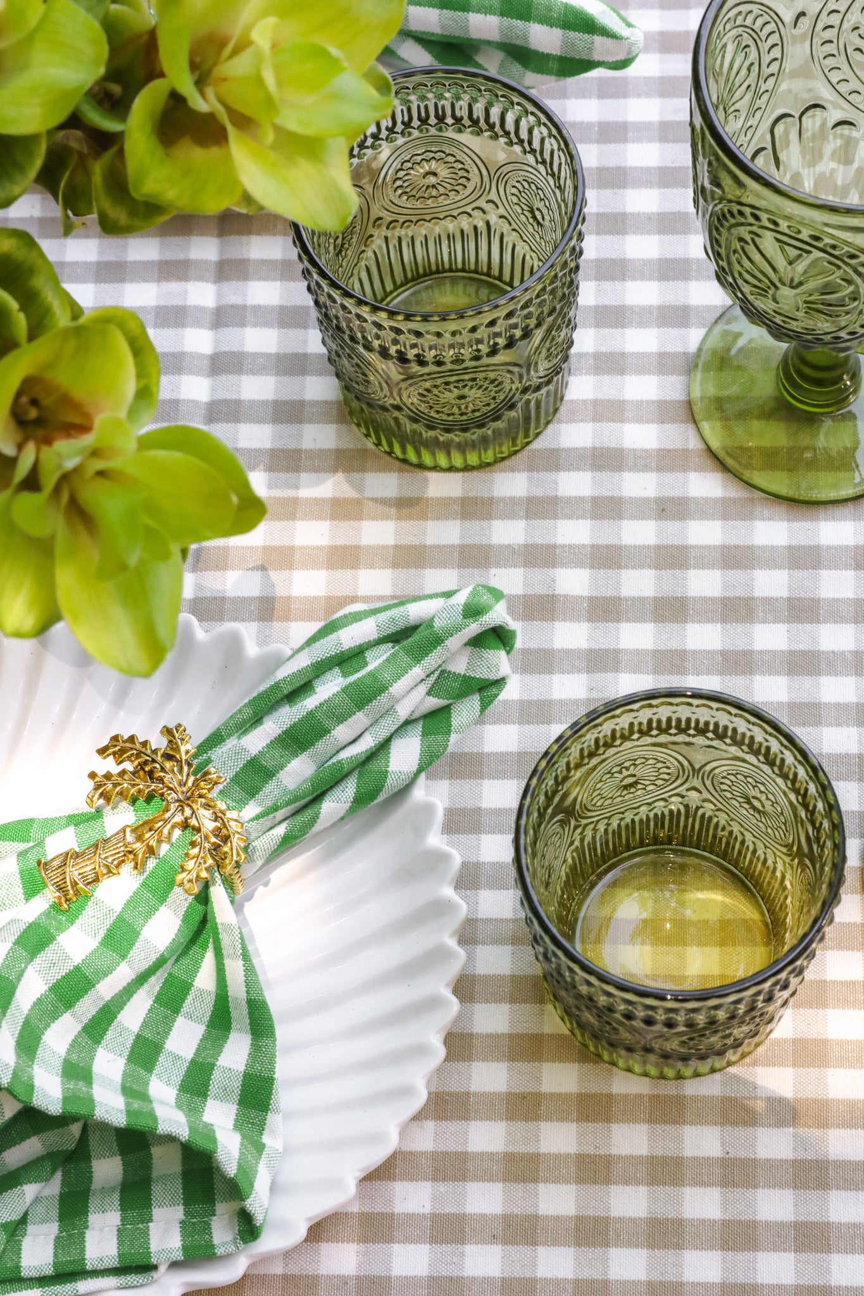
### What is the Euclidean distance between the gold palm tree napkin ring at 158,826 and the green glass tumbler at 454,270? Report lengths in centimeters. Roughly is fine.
22 cm

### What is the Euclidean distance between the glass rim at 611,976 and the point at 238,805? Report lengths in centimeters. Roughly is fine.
13 cm

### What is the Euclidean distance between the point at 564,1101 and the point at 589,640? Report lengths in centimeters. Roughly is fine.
14 cm

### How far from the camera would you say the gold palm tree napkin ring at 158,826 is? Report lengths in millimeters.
595 mm

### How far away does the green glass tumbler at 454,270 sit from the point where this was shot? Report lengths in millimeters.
696 mm

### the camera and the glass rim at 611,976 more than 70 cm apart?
no

